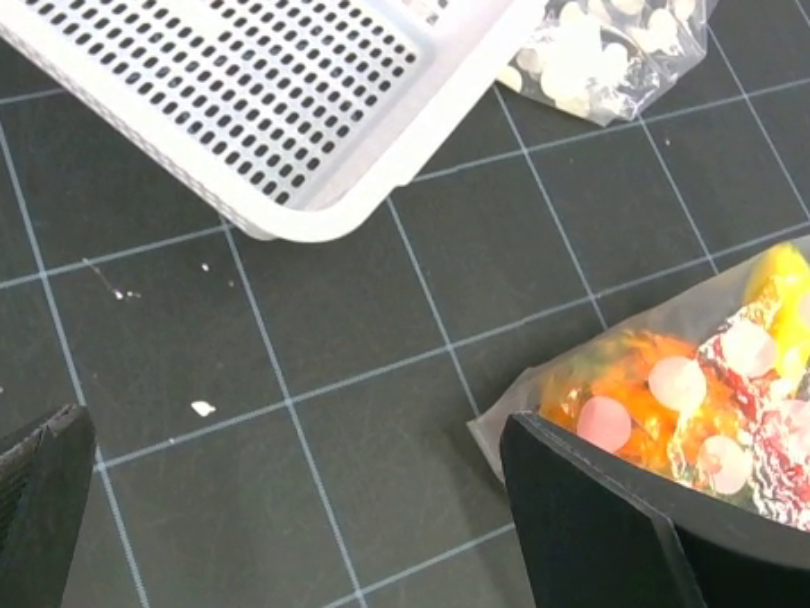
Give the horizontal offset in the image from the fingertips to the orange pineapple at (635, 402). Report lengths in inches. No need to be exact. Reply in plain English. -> It comes to 6in right.
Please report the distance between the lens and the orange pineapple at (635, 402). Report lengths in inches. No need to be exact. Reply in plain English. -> I'd say 13in.
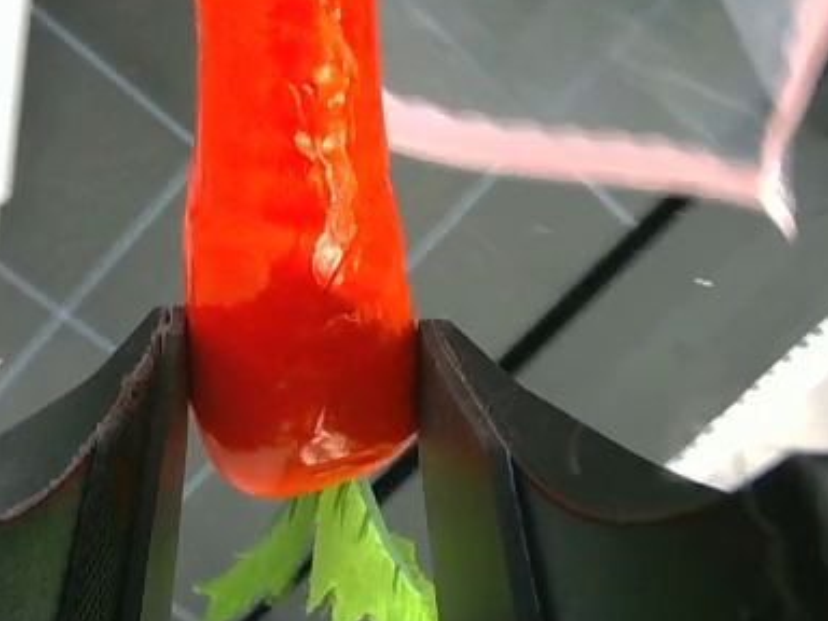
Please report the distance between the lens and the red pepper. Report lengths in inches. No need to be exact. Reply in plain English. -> I'd say 5in.
